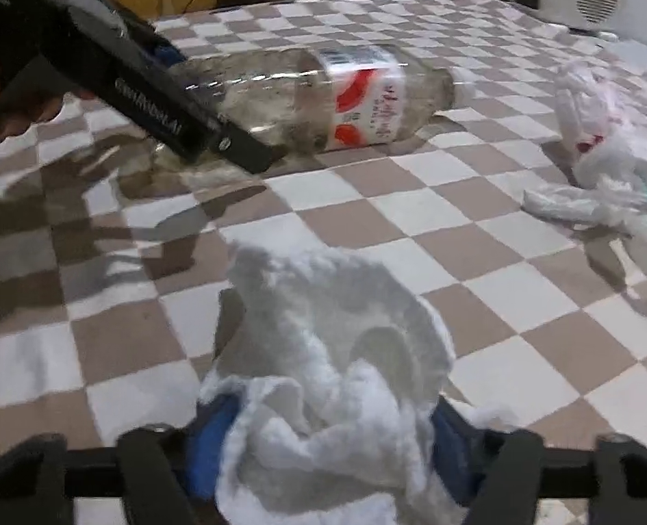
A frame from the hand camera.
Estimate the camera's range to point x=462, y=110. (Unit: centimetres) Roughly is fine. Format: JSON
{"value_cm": 37}

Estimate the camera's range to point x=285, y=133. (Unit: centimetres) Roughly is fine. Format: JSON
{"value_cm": 28}

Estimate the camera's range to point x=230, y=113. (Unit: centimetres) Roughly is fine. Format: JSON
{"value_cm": 26}

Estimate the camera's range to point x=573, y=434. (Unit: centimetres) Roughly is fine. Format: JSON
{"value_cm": 16}

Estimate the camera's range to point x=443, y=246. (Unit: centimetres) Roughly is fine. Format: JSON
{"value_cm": 24}

